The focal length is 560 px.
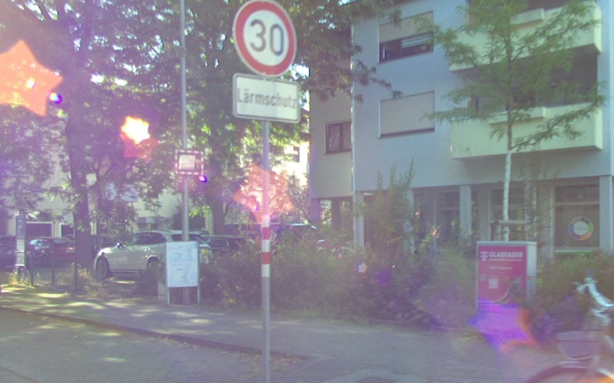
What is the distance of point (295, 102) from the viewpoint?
15.2 ft

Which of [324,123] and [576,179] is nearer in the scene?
[576,179]

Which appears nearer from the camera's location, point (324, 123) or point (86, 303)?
point (86, 303)

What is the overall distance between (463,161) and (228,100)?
15968 mm

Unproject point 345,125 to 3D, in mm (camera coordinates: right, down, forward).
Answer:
(1662, -2808, 24911)

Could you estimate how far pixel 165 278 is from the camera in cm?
1143

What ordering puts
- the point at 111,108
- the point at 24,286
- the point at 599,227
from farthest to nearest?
the point at 599,227
the point at 24,286
the point at 111,108

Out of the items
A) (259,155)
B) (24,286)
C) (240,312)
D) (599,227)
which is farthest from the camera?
(259,155)

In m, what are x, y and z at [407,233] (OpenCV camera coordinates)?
(2.11, 0.87, 11.89)

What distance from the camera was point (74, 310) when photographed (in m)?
10.4

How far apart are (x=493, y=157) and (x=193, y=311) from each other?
40.7 feet

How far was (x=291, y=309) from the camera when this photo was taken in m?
9.21

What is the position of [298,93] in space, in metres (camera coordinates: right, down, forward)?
(-0.07, -0.76, 4.60)

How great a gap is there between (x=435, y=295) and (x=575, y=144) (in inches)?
434

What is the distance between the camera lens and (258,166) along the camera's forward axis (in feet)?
83.3

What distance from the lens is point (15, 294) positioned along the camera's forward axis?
13.8m

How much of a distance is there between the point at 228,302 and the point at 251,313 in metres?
1.37

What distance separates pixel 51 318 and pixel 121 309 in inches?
51.3

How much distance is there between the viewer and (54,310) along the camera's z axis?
10507mm

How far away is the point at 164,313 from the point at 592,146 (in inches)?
528

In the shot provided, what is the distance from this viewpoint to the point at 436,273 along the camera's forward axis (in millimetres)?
8267

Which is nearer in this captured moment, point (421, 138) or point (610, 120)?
point (610, 120)

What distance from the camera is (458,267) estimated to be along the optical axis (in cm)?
894
